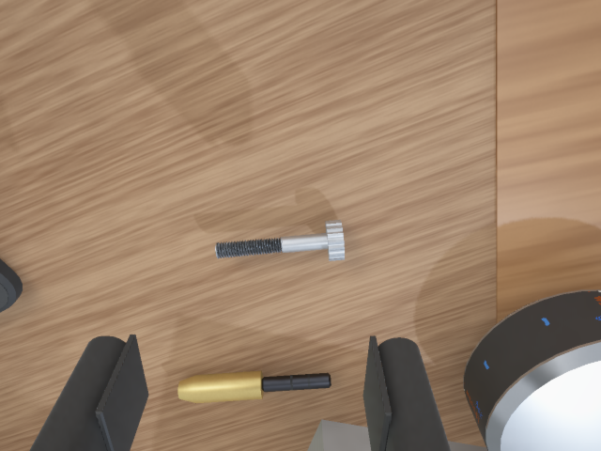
- the can at [540, 377] further from lens than the plug at [245, 385]
- no
- Distance of the bolt at [289, 244] relative to the can at [540, 377]? Roughly is fine.
- roughly 100 mm
- Check the photo: how much farther is point [440, 283] than point [192, 113]? Roughly is fine.
- roughly 36 mm
- From where this photo was taken, how far away is the bolt at [289, 244]? Roughly is fine.
- roughly 162 mm
- Is point [139, 210] at a shallower depth than point [429, 367]?
- yes
- From this vantage point, how far off is point [470, 395]? Roughly is fine.
- roughly 194 mm
